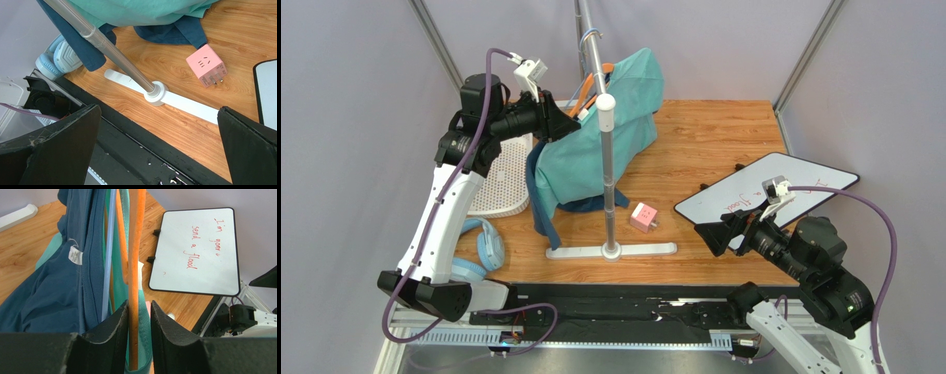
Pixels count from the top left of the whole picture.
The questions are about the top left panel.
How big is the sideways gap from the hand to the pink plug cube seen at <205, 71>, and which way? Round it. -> right: 4 inches
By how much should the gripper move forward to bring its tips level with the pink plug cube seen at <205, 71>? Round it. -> ~8 inches
